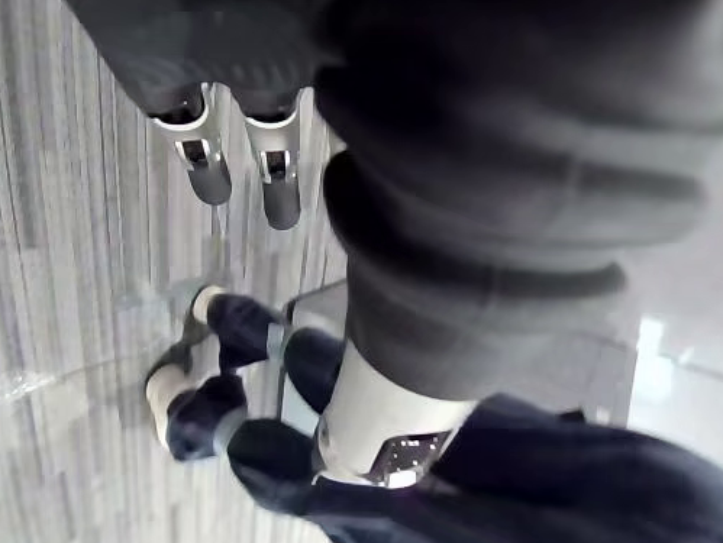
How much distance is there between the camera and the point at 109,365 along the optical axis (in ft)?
2.411

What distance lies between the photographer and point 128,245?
27.44 inches

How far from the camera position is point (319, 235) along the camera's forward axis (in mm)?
1155

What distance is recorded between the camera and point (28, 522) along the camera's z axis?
2.290ft

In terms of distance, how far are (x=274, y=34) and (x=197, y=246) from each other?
31.84 inches

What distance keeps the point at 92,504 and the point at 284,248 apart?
649 millimetres

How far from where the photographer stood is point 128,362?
0.765m

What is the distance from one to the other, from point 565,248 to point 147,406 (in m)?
0.933

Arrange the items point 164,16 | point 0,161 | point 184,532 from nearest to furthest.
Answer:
point 164,16 < point 0,161 < point 184,532

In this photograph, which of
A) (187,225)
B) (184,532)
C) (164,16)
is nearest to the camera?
(164,16)

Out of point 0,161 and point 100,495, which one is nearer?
point 0,161

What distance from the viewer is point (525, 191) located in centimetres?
6.0

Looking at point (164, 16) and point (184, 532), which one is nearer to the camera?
point (164, 16)

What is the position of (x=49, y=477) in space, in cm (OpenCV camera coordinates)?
(-53.1, 35.2, 70.6)

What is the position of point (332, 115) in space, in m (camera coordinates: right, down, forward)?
(-0.005, -0.024, 0.069)

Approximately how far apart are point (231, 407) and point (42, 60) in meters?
0.569

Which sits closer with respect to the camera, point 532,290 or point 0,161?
point 532,290

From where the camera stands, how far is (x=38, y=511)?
70.8 centimetres

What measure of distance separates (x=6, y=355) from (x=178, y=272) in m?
0.287

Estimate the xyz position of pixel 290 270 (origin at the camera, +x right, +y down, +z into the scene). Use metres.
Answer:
(-0.180, -0.001, 1.093)

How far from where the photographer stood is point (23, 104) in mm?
517

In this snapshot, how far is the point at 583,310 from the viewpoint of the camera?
74 mm
